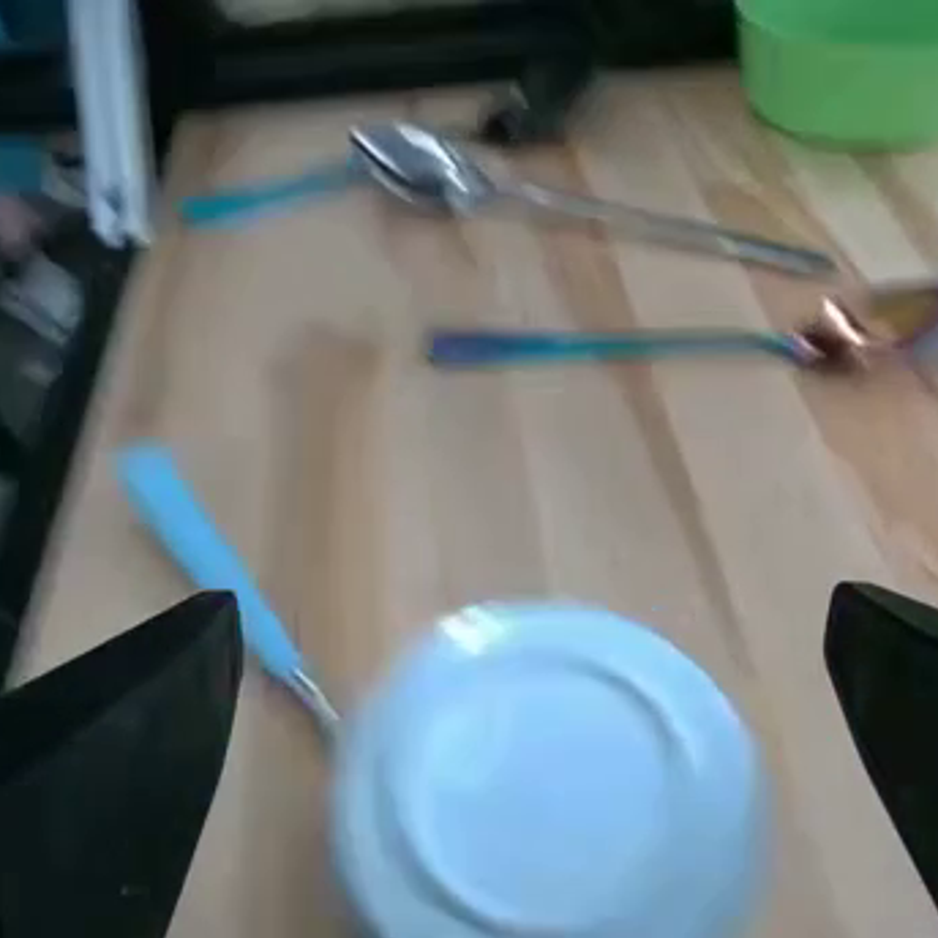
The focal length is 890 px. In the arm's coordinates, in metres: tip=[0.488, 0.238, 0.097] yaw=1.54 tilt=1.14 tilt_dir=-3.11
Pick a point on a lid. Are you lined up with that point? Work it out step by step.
Lid: pixel (543, 786)
Going straight down, the gripper lands at: (559, 640)
Offset right in the image: about -0.002 m
Offset up in the image: about -0.021 m
Image right, in the arm's axes = (cos(yaw), sin(yaw)) = (cos(1.54), sin(1.54)) = (0.031, 1.000)
Image up, in the arm's axes = (-sin(yaw), cos(yaw)) = (-1.000, 0.031)
Move = offset right * image right + offset up * image up = -0.002 * (0.031, 1.000) + (-0.021) * (-1.000, 0.031) = (0.021, -0.003) m
Target = tip + move = (0.488, 0.238) + (0.021, -0.003) = (0.509, 0.235) m
Distance to move = sqrt(0.021^2 + (-0.003)^2) = 0.021 m
Lined up (within 0.02 m)? 0.021 >= 0.02, so no
